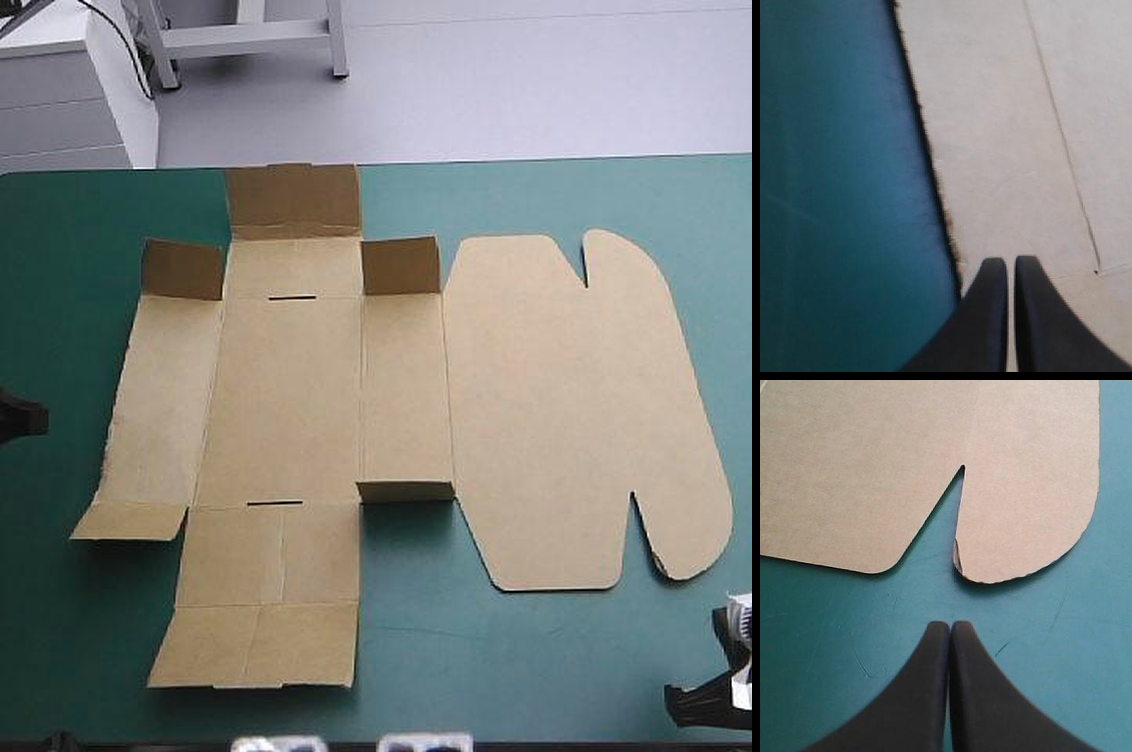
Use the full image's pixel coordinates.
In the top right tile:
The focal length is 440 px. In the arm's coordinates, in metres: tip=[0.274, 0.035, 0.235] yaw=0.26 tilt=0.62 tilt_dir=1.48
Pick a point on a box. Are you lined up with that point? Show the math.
Box: pixel (1127, 116)
Where the gripper would land if it went straight down: (950, 279)
Offset right in the image ≈ 0.136 m
Offset up in the image ≈ 0.117 m
Image right, in the arm's axes = (cos(yaw), sin(yaw)) = (cos(0.26), sin(0.26)) = (0.966, 0.257)
Image up, in the arm's axes = (-sin(yaw), cos(yaw)) = (-0.257, 0.966)
Move = offset right * image right + offset up * image up = 0.136 * (0.966, 0.257) + 0.117 * (-0.257, 0.966) = (0.101, 0.148) m
Target = tip + move = (0.274, 0.035) + (0.101, 0.148) = (0.375, 0.183) m
Distance to move = sqrt(0.101^2 + 0.148^2) = 0.179 m
Lined up (within 0.02 m)? 0.179 >= 0.02, so no
